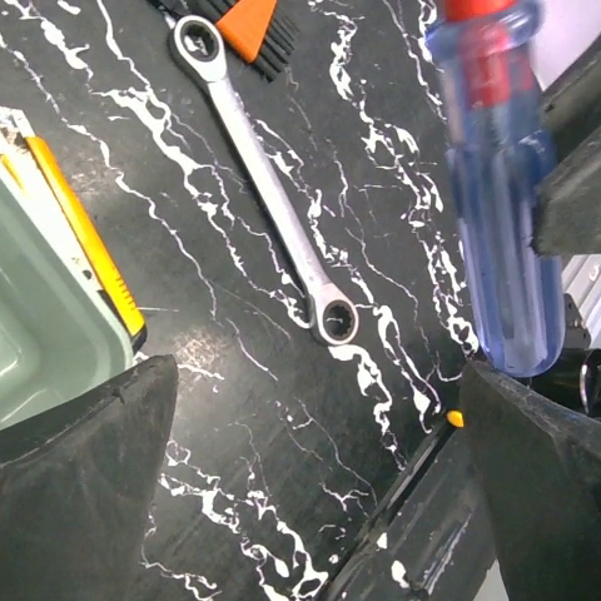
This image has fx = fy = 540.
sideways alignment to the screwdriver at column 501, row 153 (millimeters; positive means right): +35
